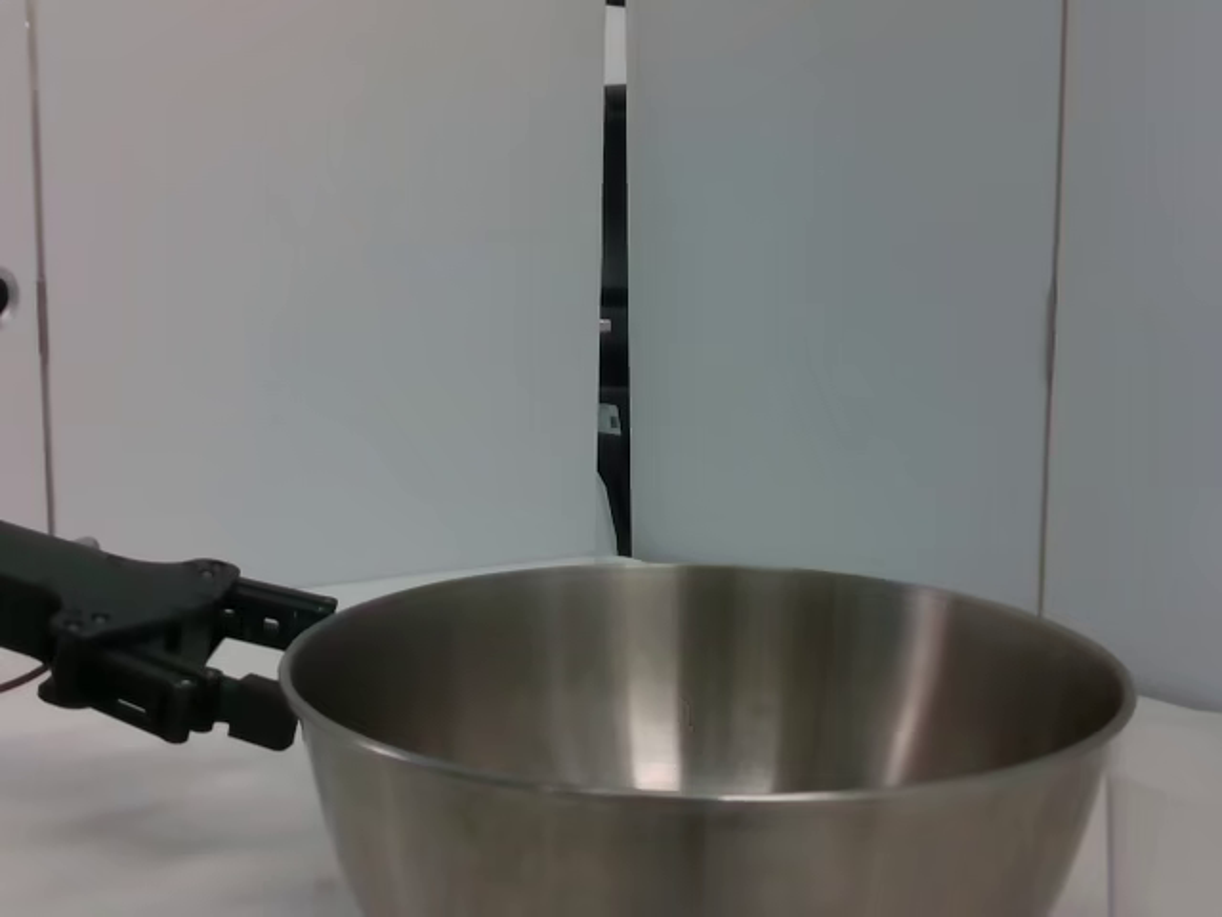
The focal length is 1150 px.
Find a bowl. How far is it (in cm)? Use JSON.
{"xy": [707, 747], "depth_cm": 39.8}
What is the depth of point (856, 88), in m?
0.717
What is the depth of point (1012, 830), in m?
0.235
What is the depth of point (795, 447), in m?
0.793
